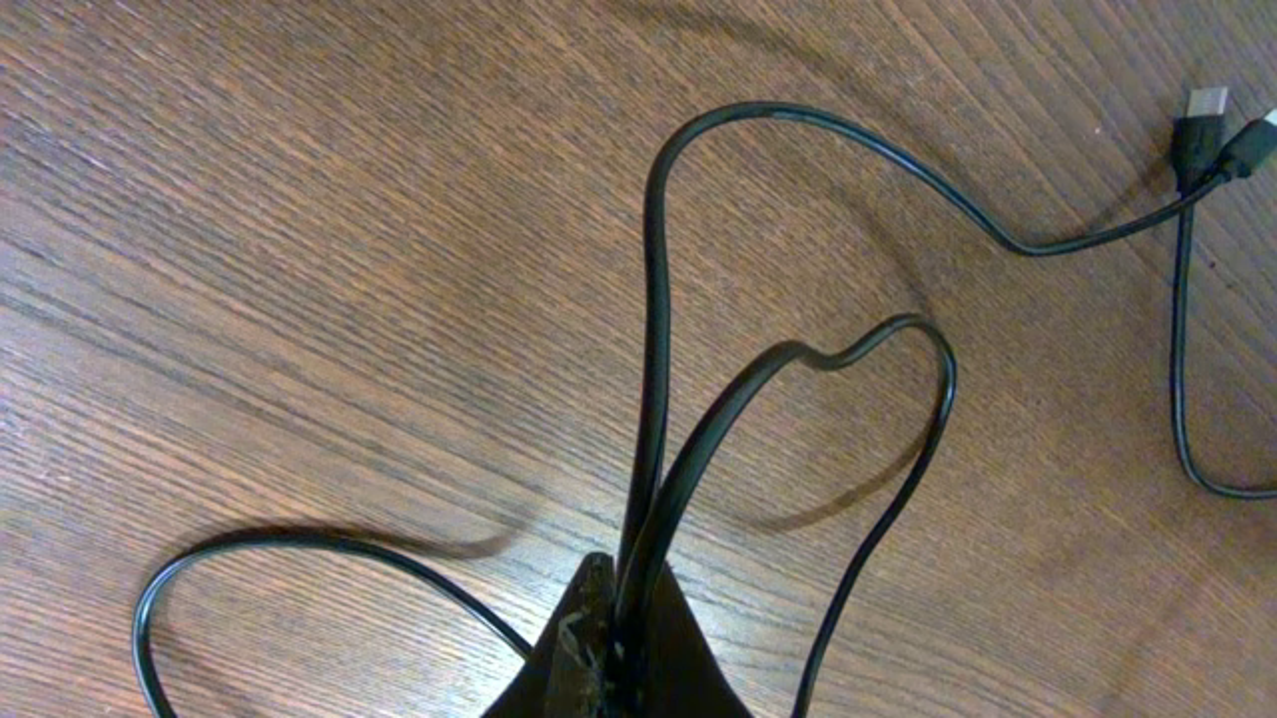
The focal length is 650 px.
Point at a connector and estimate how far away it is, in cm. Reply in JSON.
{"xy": [1200, 128], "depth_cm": 18.9}
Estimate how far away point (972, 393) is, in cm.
19.7
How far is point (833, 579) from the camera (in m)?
0.202
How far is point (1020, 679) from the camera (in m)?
0.237
